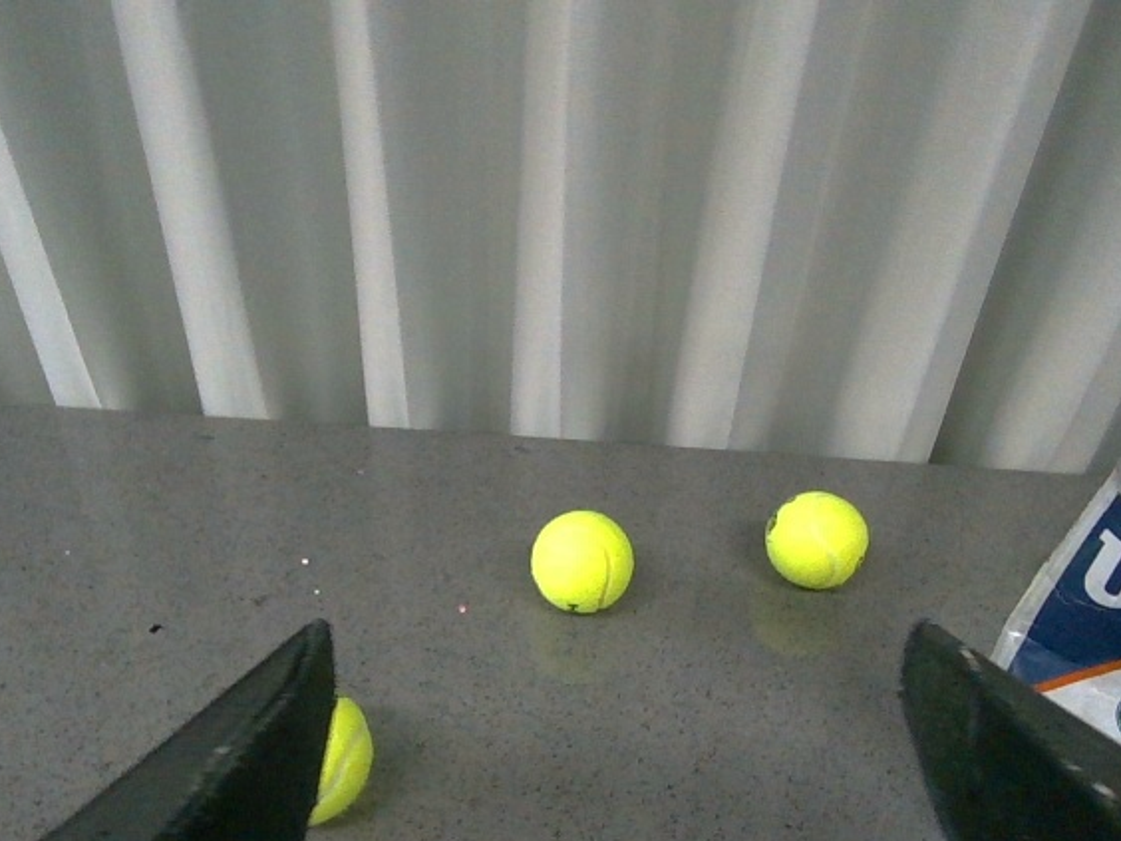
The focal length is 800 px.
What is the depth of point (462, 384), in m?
0.742
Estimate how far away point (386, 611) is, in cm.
52.6
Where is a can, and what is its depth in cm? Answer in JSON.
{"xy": [1090, 635], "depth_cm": 32.6}
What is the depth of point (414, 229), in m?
0.648
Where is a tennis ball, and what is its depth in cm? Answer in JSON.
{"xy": [583, 551], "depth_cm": 50.5}
